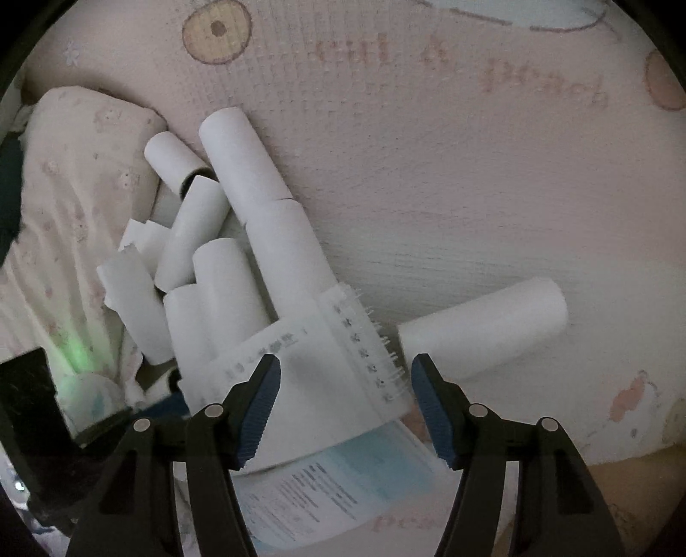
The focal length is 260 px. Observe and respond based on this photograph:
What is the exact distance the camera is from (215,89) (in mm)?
187

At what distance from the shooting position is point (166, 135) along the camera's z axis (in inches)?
8.46

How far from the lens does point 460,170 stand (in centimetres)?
18.5

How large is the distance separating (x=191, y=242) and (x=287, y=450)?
182 mm

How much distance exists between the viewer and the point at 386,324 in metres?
0.19

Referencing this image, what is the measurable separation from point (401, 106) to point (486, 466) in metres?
0.22

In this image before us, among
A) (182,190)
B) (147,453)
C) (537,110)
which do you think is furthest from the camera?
(182,190)

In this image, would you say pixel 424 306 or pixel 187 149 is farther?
pixel 187 149

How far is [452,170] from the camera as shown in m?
0.19

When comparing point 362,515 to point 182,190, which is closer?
point 362,515

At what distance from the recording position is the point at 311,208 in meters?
0.22

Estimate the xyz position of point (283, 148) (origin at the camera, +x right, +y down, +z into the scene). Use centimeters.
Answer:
(-5.7, -13.1, 21.7)

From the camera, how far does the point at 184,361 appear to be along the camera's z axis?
6.12 inches

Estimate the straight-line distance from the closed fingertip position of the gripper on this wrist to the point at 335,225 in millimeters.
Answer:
122

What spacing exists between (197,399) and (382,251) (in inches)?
6.59

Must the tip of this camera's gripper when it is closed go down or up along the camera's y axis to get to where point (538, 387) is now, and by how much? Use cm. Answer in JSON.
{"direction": "down", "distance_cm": 4.0}

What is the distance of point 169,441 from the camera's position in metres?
0.06

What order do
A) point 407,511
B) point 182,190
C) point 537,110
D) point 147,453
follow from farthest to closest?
1. point 182,190
2. point 407,511
3. point 537,110
4. point 147,453

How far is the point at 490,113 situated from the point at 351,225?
14.8cm

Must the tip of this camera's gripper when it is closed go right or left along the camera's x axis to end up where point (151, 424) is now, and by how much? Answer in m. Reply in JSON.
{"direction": "left", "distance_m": 0.062}

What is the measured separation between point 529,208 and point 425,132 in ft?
0.35

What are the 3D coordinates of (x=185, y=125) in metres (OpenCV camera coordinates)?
(-0.182, -0.187, 0.218)

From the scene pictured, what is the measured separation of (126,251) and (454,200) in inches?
10.53

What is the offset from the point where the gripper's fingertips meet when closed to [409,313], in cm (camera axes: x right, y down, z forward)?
(4.6, -1.9, 5.7)

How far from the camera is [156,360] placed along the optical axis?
0.590ft

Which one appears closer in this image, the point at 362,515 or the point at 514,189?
the point at 362,515

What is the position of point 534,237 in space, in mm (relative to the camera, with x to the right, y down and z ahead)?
(155, -42, 171)
